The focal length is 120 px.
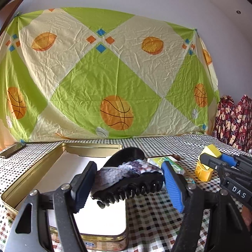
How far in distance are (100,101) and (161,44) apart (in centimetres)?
46.5

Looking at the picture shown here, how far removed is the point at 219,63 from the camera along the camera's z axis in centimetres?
66.2

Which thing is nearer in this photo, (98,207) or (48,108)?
(98,207)

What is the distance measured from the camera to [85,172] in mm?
92

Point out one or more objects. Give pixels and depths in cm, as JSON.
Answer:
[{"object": "checked tablecloth", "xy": [151, 219], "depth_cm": 13.7}]

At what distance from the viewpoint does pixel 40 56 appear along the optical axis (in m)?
0.374

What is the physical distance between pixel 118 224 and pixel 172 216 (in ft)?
0.289

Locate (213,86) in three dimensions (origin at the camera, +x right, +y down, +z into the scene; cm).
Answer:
(65.5, -30.8, 68.0)

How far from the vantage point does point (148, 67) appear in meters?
0.530

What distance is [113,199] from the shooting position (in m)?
0.092

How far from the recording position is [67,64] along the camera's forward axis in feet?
1.393

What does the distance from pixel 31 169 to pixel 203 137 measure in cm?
75.4

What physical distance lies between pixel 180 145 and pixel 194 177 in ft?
0.896

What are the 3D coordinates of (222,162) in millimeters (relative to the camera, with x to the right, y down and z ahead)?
(137, 49, 120)

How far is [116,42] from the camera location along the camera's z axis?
1.528 feet

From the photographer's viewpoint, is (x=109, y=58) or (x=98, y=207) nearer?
(x=98, y=207)

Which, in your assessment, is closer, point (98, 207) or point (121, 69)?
point (98, 207)

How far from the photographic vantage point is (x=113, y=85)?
0.502 metres
